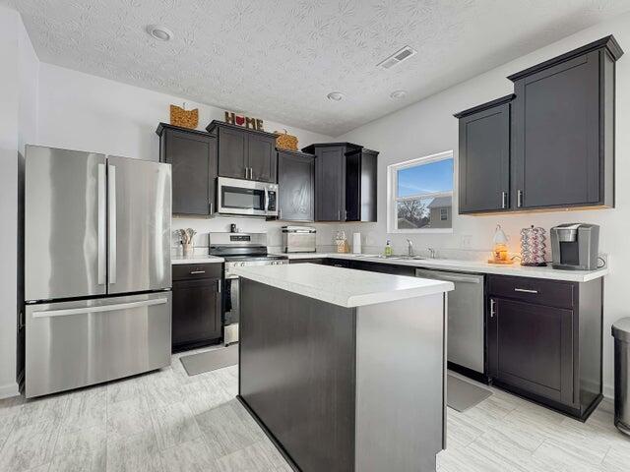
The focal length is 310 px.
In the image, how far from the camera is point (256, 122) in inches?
162

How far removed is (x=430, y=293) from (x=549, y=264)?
5.95 feet

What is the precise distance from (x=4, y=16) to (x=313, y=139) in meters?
3.52

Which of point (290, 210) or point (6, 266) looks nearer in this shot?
point (6, 266)

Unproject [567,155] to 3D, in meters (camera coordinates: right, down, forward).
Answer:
(1.86, -0.59, 2.24)

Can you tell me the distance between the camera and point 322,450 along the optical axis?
139 cm

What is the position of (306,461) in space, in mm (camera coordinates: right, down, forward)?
(-41, 1108, 1498)

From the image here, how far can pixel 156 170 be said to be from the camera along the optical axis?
2.65 meters

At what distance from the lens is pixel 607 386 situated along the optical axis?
2.28 meters

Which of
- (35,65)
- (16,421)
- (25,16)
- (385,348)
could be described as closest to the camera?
(385,348)

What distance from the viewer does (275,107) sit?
12.9 ft

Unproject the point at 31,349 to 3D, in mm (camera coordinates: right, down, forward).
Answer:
(-2049, 823, 2211)

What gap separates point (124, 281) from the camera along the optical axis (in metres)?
2.52

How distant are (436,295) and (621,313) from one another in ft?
5.93

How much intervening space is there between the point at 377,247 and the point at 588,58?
2.81m

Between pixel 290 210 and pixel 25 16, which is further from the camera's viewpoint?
pixel 290 210

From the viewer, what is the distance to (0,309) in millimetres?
2229

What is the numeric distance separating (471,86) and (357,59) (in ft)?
4.22

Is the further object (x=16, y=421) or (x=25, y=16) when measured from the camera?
(x=25, y=16)

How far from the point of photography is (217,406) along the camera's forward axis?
2.14 metres

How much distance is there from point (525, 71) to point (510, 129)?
44 cm

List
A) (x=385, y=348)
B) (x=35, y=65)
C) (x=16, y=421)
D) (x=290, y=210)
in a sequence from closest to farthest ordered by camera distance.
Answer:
(x=385, y=348)
(x=16, y=421)
(x=35, y=65)
(x=290, y=210)

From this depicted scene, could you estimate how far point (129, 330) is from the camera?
8.37 feet
